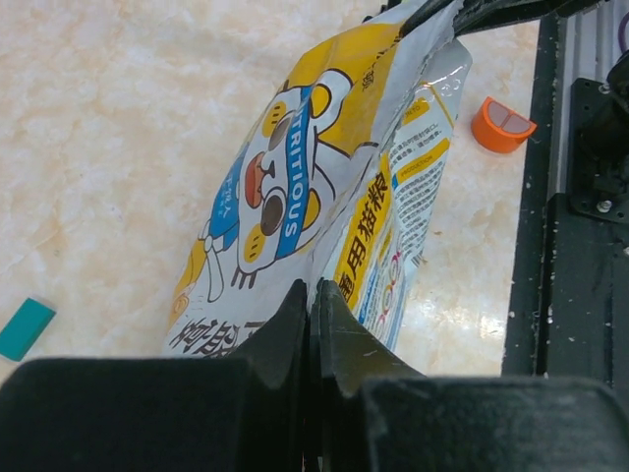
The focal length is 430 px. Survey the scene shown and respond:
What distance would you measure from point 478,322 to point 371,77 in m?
0.302

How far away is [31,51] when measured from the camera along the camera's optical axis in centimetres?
50.1

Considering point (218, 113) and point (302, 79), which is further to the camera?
point (218, 113)

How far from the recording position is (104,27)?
0.525m

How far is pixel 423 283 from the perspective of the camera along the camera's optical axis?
424mm

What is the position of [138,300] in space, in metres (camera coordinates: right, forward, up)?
(-0.165, 0.396, -0.060)

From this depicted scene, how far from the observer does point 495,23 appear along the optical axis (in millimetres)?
209

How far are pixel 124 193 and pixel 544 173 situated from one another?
47.4cm

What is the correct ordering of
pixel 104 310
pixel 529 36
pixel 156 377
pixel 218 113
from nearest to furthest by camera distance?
1. pixel 156 377
2. pixel 104 310
3. pixel 218 113
4. pixel 529 36

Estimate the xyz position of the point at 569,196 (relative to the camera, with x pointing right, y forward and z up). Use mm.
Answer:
(282, 466, 44)

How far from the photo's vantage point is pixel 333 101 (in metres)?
0.207

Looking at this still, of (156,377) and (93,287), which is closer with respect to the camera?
(156,377)

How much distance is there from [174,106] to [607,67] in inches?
22.02

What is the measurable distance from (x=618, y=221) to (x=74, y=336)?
0.562 m

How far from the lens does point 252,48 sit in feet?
1.735

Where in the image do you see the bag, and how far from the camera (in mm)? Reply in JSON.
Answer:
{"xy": [314, 187], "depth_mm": 189}

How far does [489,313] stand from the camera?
0.418 m

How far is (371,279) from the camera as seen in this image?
201 millimetres
